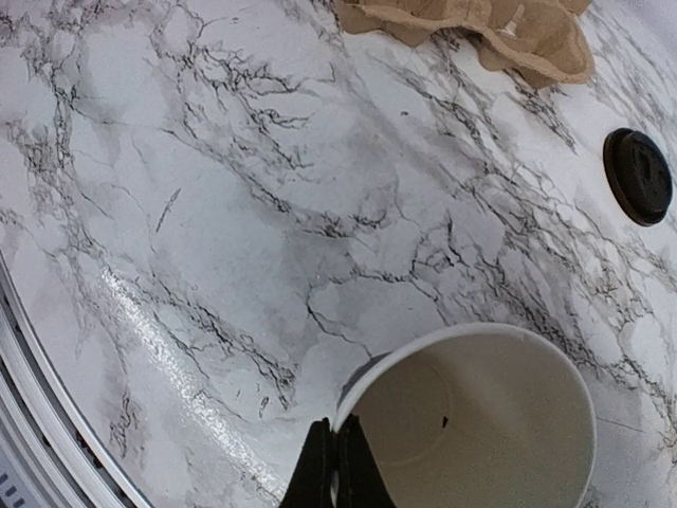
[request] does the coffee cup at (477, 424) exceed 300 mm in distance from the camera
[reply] no
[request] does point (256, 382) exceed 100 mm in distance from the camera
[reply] yes
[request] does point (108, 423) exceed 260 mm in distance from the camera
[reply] no
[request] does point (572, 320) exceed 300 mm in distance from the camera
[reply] no
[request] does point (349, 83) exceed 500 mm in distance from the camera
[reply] no
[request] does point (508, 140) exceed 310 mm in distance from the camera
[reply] no
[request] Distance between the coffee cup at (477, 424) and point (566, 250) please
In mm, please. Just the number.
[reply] 147
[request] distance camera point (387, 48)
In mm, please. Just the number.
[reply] 234
